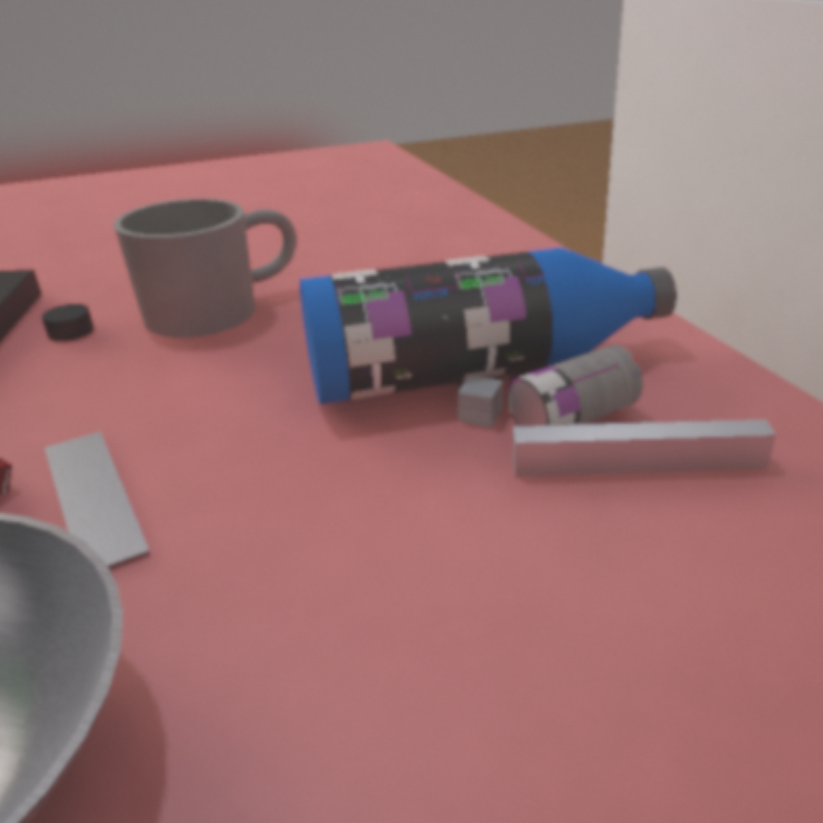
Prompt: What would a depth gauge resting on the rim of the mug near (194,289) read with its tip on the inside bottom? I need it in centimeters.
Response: 6.5

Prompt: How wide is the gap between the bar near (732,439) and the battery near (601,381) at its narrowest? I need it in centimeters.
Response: 0.5

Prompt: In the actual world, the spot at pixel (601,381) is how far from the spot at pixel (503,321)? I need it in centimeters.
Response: 6.0

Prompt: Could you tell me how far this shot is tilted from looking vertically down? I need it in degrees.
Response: 58

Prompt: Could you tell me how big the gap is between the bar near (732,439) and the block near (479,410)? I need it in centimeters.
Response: 3.1

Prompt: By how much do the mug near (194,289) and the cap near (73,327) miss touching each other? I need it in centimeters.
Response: 2.9

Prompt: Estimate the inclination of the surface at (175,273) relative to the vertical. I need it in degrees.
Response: 3

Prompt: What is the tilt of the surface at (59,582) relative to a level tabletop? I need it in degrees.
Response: 53

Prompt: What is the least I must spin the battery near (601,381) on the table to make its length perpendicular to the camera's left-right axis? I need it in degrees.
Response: 62

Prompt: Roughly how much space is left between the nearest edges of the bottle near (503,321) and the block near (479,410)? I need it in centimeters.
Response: 0.4

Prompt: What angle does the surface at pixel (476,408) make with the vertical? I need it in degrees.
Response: 0

